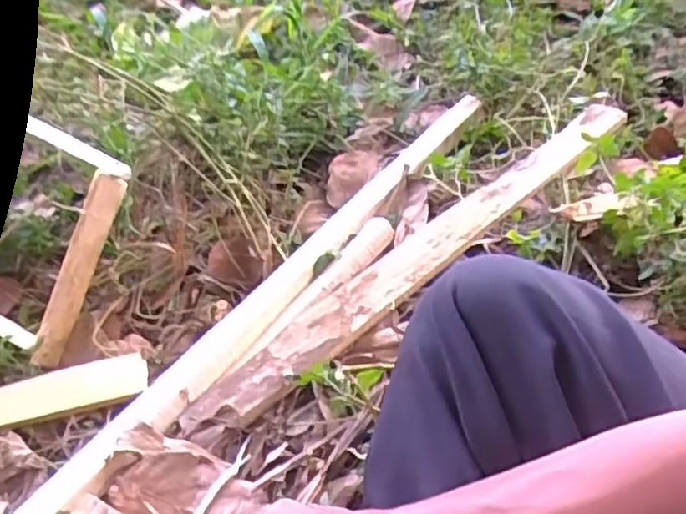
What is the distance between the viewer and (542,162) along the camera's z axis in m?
0.784

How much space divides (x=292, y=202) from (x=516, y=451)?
521mm

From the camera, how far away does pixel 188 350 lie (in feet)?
2.304

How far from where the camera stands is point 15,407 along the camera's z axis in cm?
68.2

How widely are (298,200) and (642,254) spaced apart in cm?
41.3

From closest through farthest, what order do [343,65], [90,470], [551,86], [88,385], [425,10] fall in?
[90,470] < [88,385] < [551,86] < [343,65] < [425,10]

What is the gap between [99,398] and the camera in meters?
0.690

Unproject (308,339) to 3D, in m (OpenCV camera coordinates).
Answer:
(-0.035, 0.085, 0.686)

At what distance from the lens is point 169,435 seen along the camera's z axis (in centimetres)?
65.6

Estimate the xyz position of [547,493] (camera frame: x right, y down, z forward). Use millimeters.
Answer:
(108, 125, 349)

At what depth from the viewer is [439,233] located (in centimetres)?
74.7

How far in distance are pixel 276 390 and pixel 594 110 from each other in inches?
20.33

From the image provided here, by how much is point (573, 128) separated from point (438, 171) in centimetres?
17.0

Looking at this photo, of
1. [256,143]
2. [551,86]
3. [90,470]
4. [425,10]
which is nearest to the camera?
[90,470]

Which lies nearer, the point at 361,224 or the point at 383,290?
the point at 383,290

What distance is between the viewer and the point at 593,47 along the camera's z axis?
3.567 ft

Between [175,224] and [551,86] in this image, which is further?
[551,86]

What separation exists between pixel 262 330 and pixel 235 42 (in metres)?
0.645

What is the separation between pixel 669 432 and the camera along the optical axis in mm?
326

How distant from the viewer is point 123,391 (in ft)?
2.261

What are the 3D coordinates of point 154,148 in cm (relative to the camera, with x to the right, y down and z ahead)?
(-21.7, -12.4, 76.1)

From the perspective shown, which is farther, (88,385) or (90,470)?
(88,385)

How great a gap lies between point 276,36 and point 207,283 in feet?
1.819
